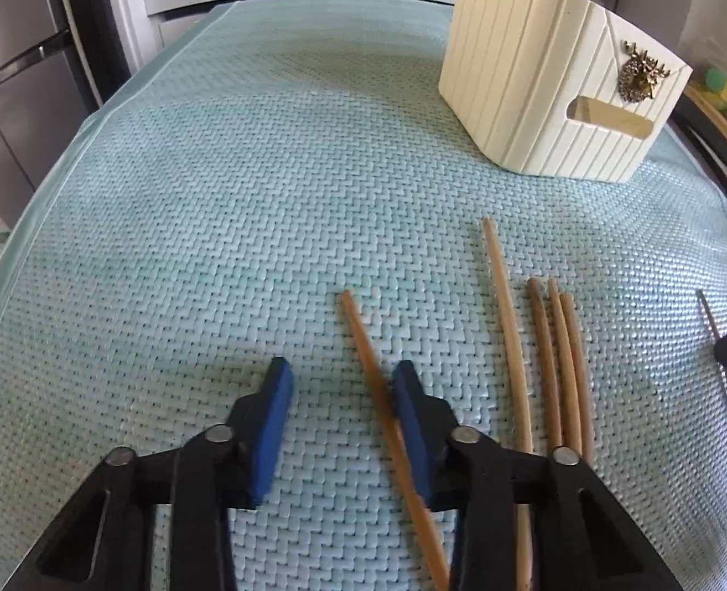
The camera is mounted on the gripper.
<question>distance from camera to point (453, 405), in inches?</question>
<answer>I'd estimate 4.8 in.</answer>
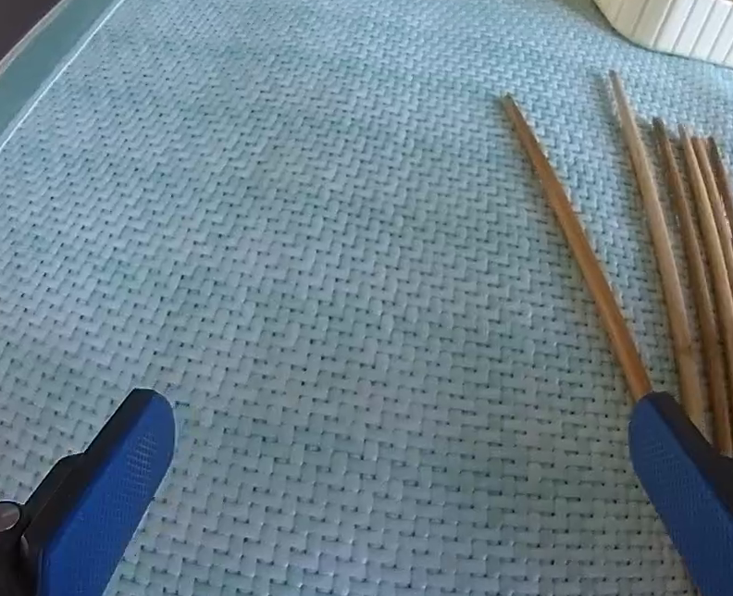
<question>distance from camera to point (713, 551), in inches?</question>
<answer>I'd estimate 2.8 in.</answer>
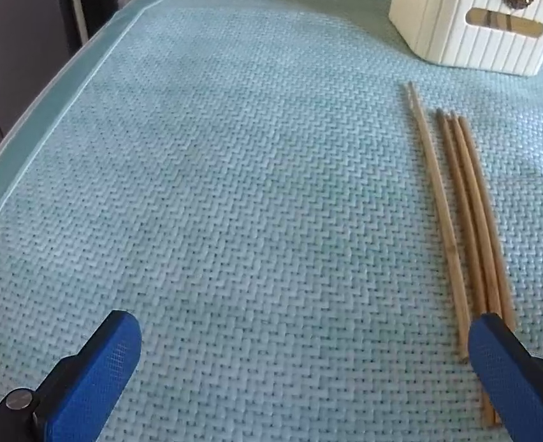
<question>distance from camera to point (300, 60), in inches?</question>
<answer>I'd estimate 12.8 in.</answer>
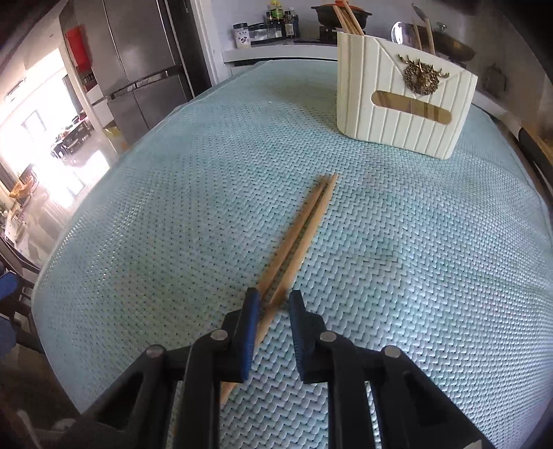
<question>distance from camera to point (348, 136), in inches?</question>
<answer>I'd estimate 8.6 in.</answer>
